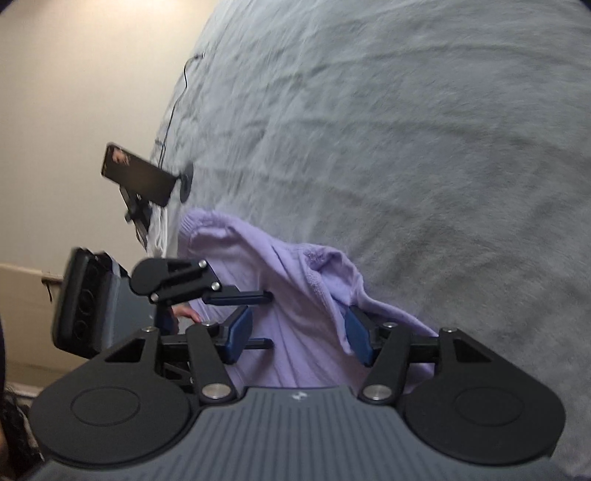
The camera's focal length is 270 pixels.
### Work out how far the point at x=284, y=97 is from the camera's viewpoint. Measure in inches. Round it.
10 in

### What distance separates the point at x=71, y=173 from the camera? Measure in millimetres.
1213 mm

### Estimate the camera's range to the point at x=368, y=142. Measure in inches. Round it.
6 in

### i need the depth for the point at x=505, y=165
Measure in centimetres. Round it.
10 cm

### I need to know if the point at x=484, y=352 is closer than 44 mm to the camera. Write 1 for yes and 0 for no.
0

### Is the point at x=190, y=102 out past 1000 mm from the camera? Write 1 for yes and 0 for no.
0

